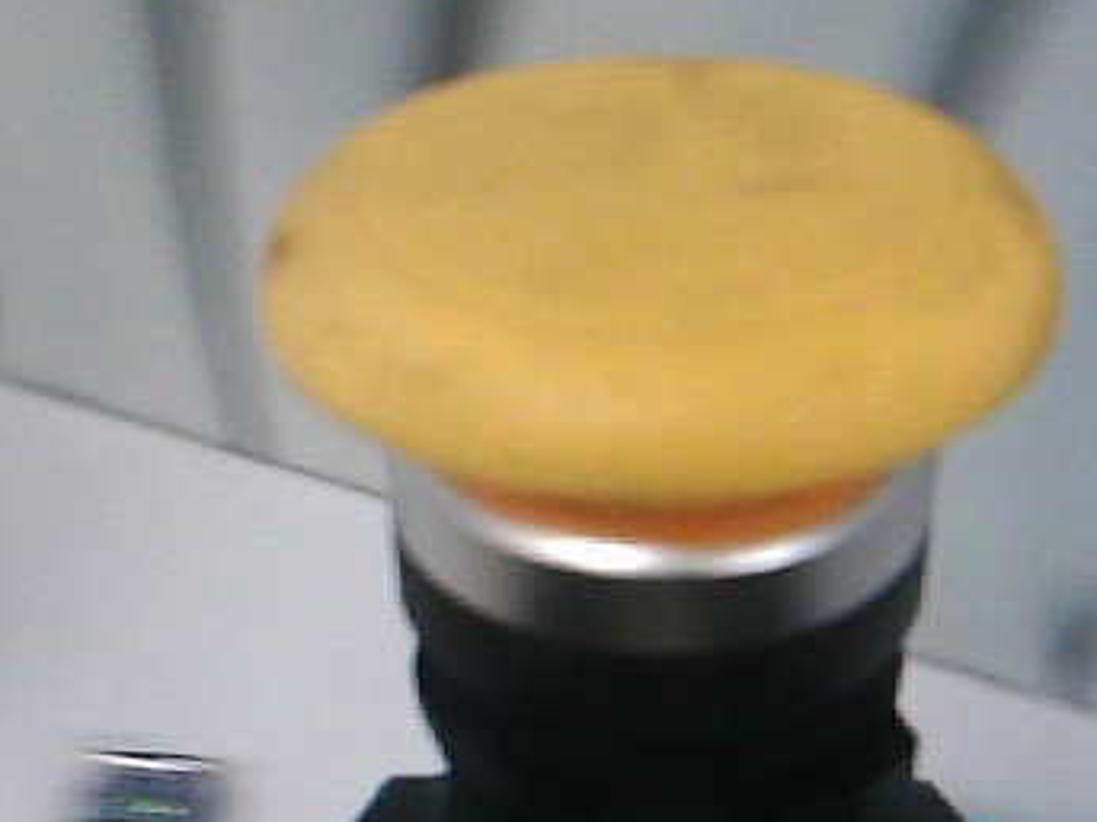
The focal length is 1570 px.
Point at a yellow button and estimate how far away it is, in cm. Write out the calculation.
Position in the image: (593, 279)
Opposite edges: (267, 284), (1057, 284)
Apparent span = 1057 − 267 = 790 px
True span ≈ 4.3 cm
Distance = focal length × true span ÷ apparent span = 1570 × 4.3 ÷ 790 = 8.5 cm
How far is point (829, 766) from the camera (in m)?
0.094
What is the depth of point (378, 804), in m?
0.109
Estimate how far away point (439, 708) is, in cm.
9.7
